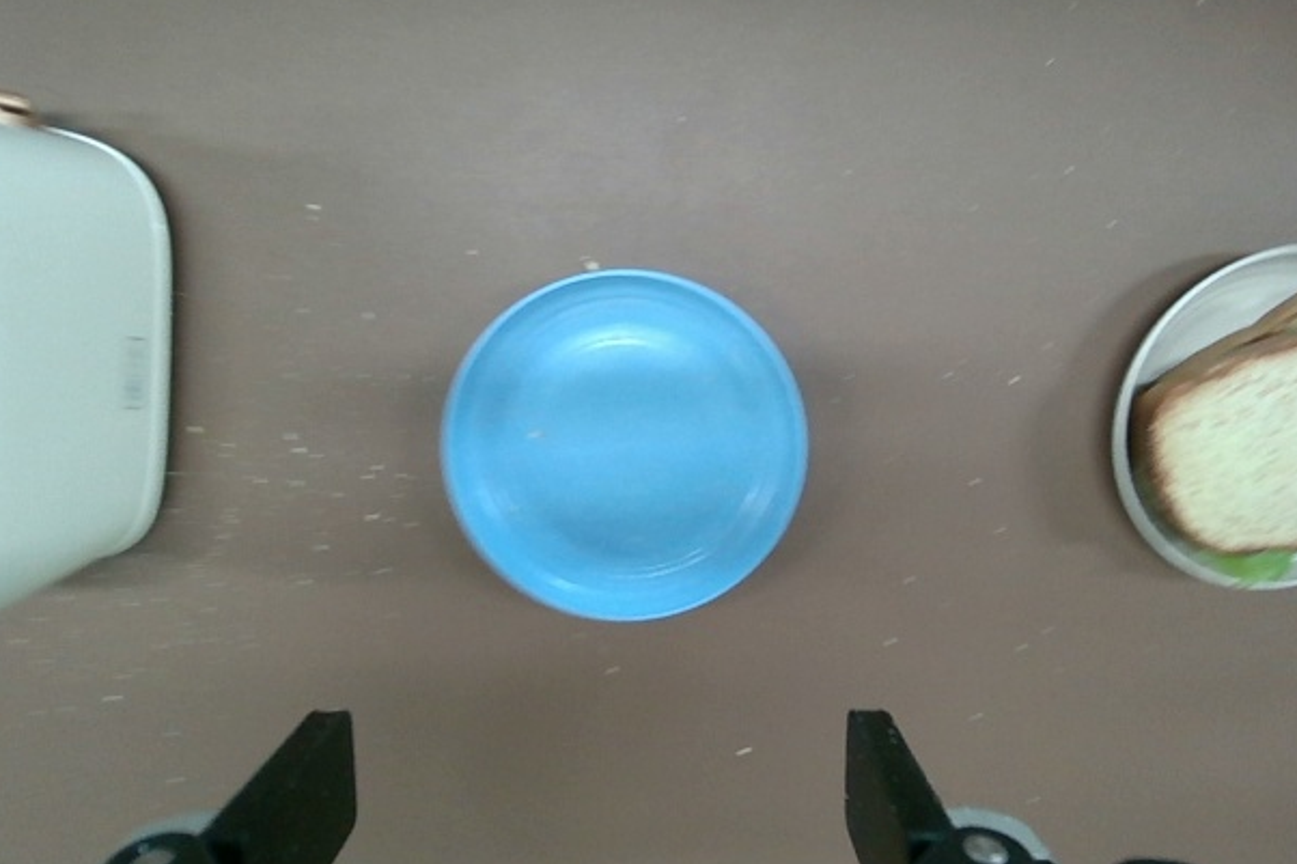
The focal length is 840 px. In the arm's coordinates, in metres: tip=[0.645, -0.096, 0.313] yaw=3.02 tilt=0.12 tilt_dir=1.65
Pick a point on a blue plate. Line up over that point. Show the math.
Blue plate: at (628, 419)
Spot straight below the gripper: (623, 408)
Error right in the picture ~ 0.002 m
Error up in the picture ~ -0.007 m
Picture right, in the arm's axes = (cos(yaw), sin(yaw)) = (cos(3.02), sin(3.02)) = (-0.993, 0.121)
Picture up, in the arm's axes = (-sin(yaw), cos(yaw)) = (-0.121, -0.993)
Move = error right * picture right + error up * picture up = 0.002 * (-0.993, 0.121) + (-0.007) * (-0.121, -0.993) = (-0.001, 0.007) m
New position = tip + move = (0.645, -0.096) + (-0.001, 0.007) = (0.644, -0.089) m
Length of the move = sqrt((-0.001)**2 + 0.007**2) = 0.007 m
Lined up already (within 0.02 m)? 0.007 < 0.02, so yes
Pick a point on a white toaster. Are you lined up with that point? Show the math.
White toaster: at (61, 218)
Spot straight below the gripper: (623, 408)
Error right in the picture ~ -0.243 m
Error up in the picture ~ 0.108 m
Picture right, in the arm's axes = (cos(yaw), sin(yaw)) = (cos(3.02), sin(3.02)) = (-0.993, 0.121)
Picture up, in the arm's axes = (-sin(yaw), cos(yaw)) = (-0.121, -0.993)
Move = error right * picture right + error up * picture up = -0.243 * (-0.993, 0.121) + 0.108 * (-0.121, -0.993) = (0.228, -0.137) m
New position = tip + move = (0.645, -0.096) + (0.228, -0.137) = (0.873, -0.233) m
Length of the move = sqrt(0.228**2 + (-0.137)**2) = 0.266 m
Lined up (within 0.02 m)? 0.266 >= 0.02, so no
